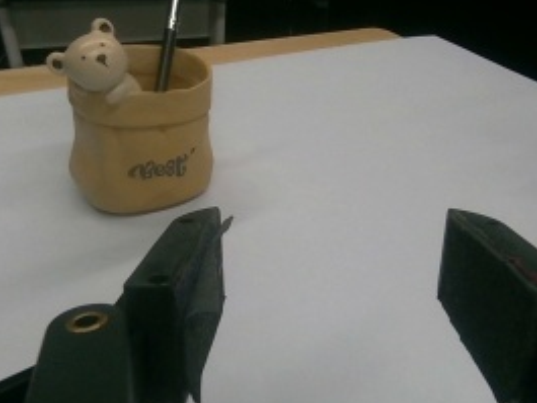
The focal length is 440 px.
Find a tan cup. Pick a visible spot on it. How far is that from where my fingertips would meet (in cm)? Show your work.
Where the fingertips would meet: at (327, 250), depth: about 11.4 cm
Tan cup: at (142, 146), depth: about 23.7 cm
Forward = object depth - fingertip depth = 23.7 - 11.4 = 12.3 cm
Right of the fingertips: about -8.9 cm
Down from the fingertips: about -4.8 cm
Straight-line distance = sqrt(forward^2 + right^2 + down^2) = sqrt(12.3^2 + (-8.9)^2 + (-4.8)^2) = 15.9 cm
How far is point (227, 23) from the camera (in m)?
2.22
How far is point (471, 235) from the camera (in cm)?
8.8
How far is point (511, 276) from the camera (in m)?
0.07
